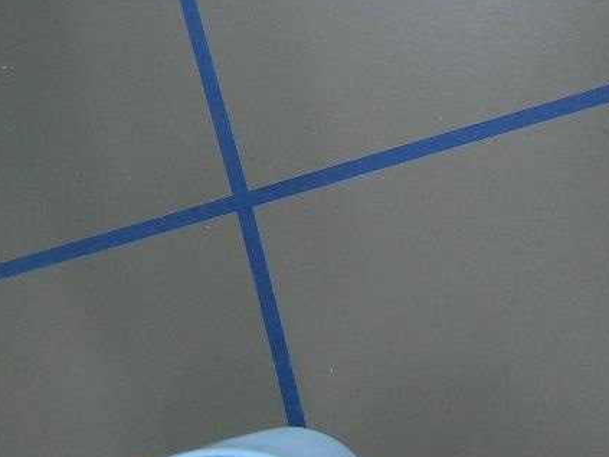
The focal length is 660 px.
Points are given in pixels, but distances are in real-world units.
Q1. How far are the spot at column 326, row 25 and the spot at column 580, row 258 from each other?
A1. 8.2 inches.

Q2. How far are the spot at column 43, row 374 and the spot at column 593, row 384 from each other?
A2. 12.9 inches.

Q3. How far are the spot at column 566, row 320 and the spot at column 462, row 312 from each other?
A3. 2.3 inches.

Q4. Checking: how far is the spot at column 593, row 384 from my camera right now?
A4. 14.2 inches.

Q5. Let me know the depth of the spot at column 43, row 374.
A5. 16.5 inches.

